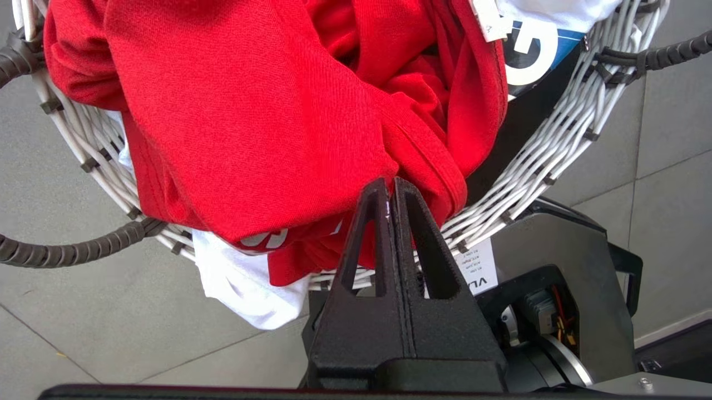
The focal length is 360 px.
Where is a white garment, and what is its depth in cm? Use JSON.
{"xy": [268, 304], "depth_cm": 27.9}
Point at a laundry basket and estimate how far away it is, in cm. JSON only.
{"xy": [567, 132], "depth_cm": 27.5}
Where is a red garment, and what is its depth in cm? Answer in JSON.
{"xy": [295, 98], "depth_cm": 12.1}
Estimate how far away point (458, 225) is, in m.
0.306
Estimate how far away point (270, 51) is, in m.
0.120
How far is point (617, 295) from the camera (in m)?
0.548
